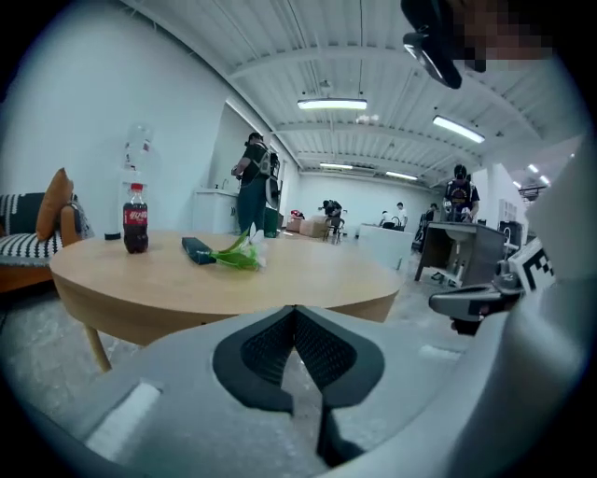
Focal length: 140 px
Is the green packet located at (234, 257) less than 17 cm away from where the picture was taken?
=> Nope
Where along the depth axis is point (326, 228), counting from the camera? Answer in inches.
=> Roughly 164.0 in
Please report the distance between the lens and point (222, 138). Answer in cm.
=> Roughly 201.8 cm
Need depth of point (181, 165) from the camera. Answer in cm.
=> Roughly 140.7 cm
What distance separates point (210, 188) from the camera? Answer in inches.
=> Roughly 79.8 in
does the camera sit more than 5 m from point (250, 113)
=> Nope
